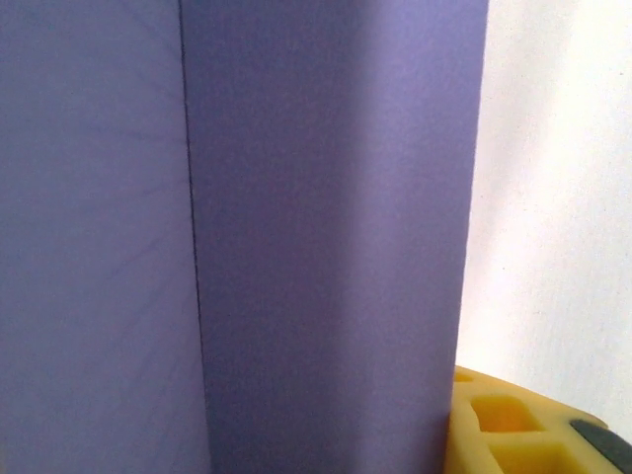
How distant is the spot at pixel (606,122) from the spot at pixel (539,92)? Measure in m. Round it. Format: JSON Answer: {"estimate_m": 0.05}
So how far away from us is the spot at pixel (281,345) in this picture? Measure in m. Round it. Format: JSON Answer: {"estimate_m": 0.06}
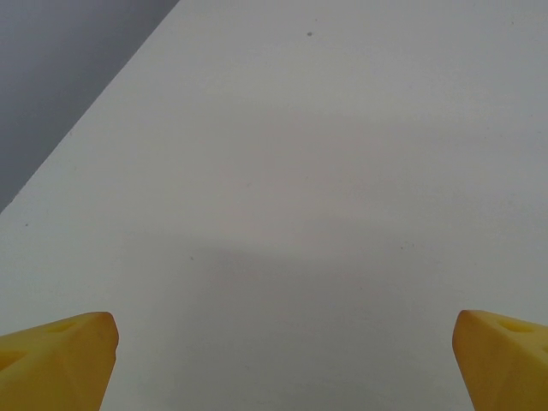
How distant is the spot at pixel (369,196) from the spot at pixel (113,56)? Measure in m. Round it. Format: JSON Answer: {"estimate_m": 0.25}
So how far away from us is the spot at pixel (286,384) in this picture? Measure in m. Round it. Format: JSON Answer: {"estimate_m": 0.14}
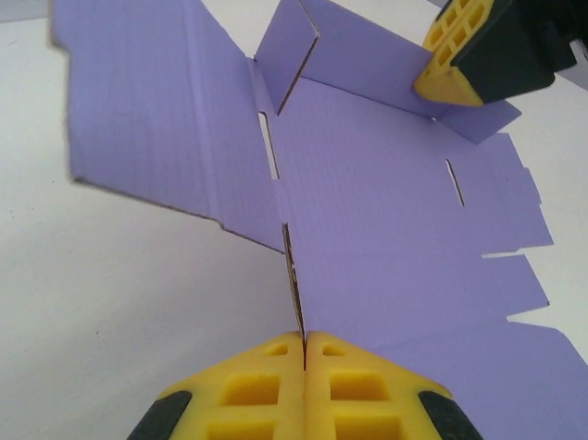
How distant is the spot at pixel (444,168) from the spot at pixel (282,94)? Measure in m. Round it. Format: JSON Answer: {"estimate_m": 0.13}
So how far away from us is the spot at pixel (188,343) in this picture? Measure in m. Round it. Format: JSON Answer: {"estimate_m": 0.21}
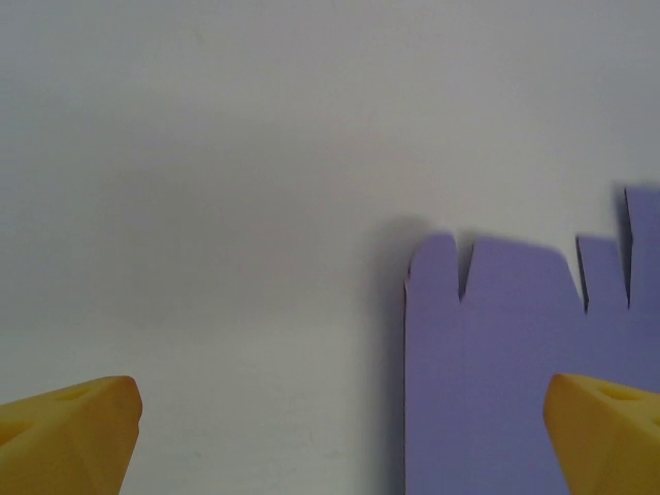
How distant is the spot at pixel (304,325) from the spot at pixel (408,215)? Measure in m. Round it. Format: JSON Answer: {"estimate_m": 0.09}
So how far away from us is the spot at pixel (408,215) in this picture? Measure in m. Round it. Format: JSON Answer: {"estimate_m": 0.23}
